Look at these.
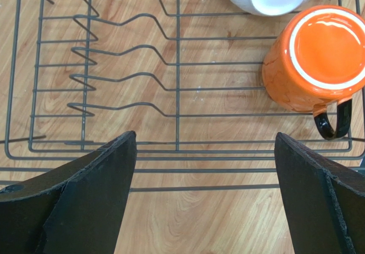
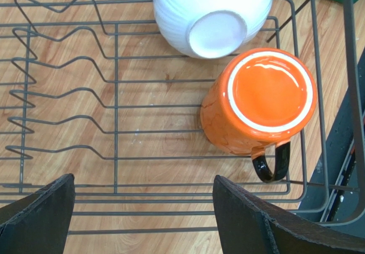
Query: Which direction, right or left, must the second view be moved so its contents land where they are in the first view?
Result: right
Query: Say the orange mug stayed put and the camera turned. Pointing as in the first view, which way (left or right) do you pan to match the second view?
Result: right
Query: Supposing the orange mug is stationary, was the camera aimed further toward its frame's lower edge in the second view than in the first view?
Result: no
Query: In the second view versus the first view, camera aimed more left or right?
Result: right
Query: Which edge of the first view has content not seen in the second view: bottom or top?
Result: bottom
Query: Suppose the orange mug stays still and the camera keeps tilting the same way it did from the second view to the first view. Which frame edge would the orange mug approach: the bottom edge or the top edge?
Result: the top edge
